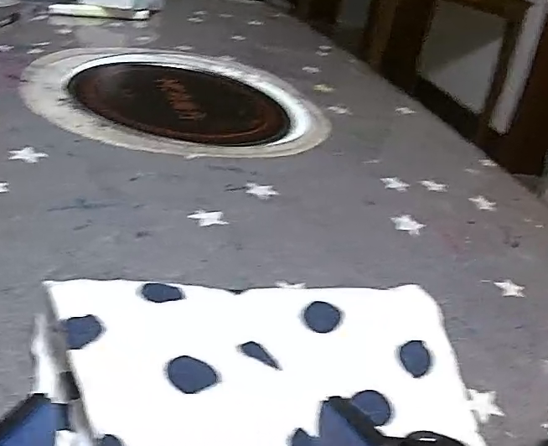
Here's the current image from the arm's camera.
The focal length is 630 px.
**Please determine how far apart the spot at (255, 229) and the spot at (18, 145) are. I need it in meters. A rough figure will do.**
My estimate is 0.20 m.

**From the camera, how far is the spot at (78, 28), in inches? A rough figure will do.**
Maybe 31 in.

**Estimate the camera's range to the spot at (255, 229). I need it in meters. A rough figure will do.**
Estimated at 0.43 m.

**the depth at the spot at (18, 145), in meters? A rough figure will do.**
0.46 m or so.

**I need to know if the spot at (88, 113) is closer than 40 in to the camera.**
yes

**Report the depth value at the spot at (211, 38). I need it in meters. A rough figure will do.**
Its depth is about 0.88 m.

